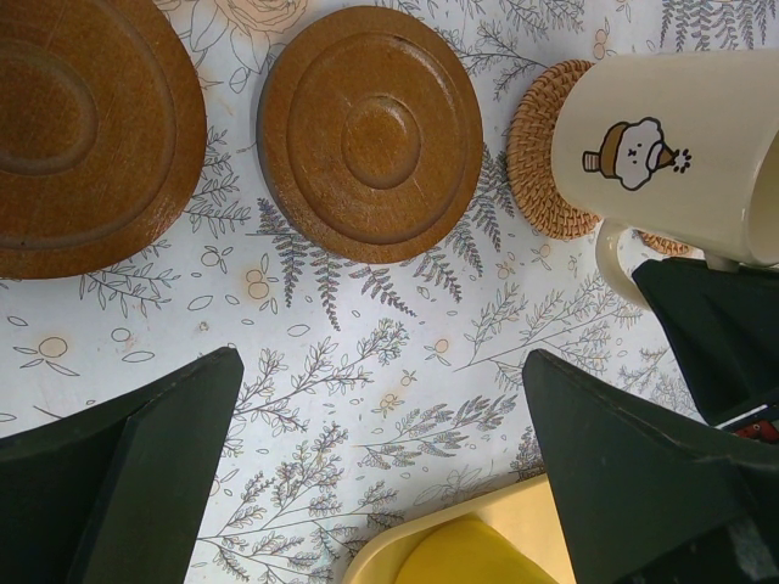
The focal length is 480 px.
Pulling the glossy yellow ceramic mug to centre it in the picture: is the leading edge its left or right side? Left.
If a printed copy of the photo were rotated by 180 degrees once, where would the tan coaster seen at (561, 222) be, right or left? Left.
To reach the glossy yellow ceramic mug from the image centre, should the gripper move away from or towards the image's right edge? Towards.
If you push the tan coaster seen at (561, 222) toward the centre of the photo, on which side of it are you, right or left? Right.
